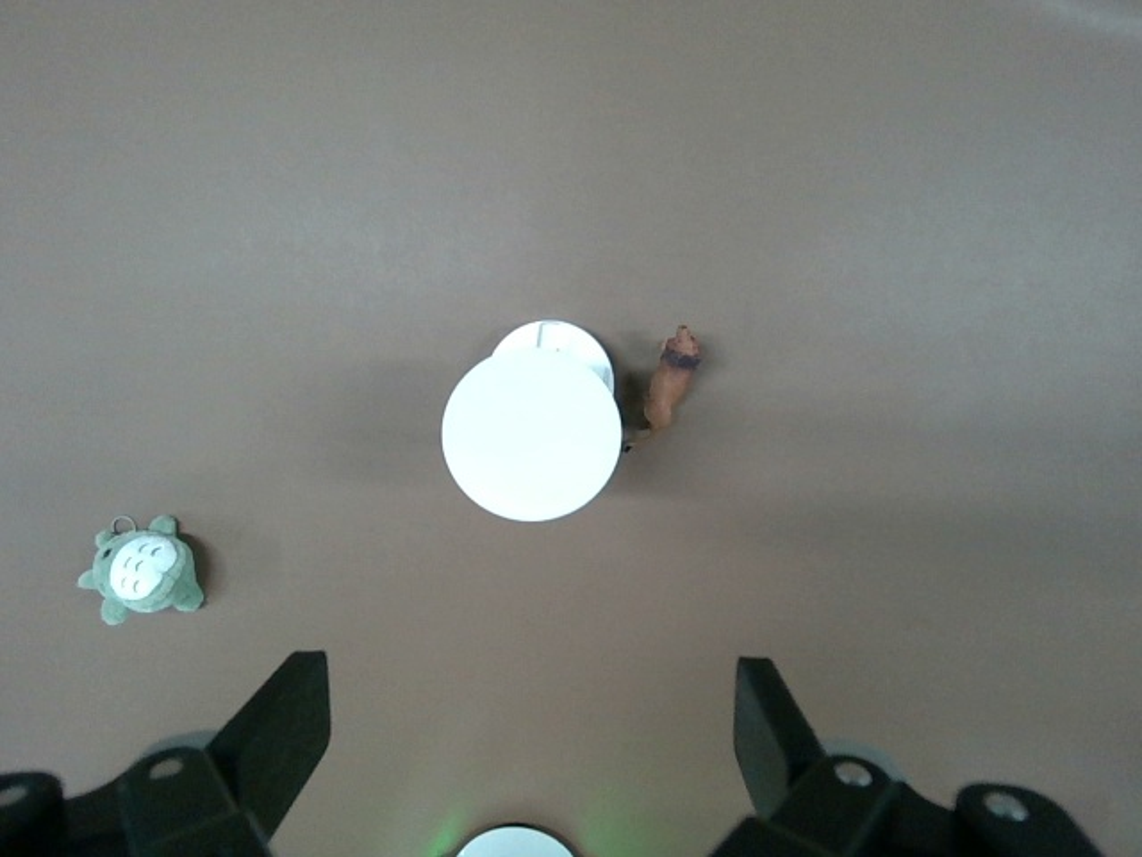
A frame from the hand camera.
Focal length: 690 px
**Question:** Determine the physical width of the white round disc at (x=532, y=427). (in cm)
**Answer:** It's about 11 centimetres across.

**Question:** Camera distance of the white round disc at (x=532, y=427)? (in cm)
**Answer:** 45 centimetres.

